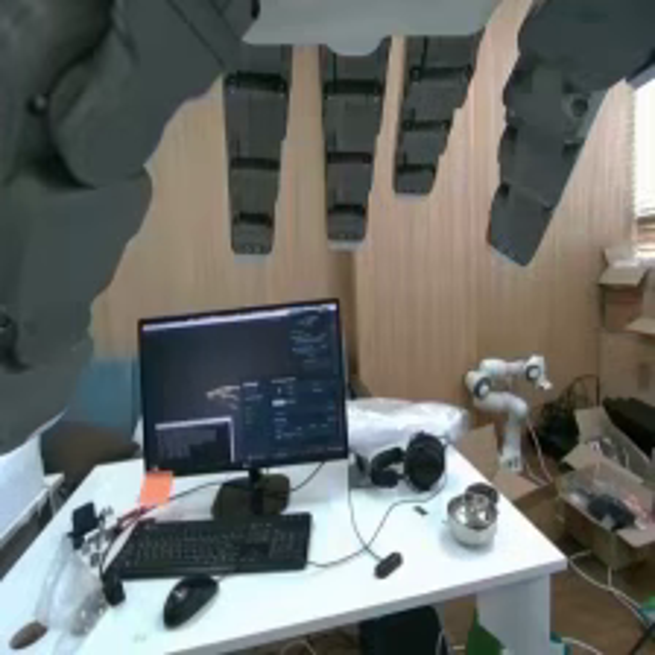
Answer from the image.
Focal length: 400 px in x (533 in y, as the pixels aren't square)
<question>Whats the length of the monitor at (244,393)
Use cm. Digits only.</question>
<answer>53.2</answer>
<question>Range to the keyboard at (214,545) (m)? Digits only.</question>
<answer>0.906</answer>
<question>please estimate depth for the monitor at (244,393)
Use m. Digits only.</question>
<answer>1.060</answer>
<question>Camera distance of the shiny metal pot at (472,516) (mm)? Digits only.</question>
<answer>877</answer>
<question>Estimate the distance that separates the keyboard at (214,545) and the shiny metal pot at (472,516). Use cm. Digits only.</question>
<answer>57.8</answer>
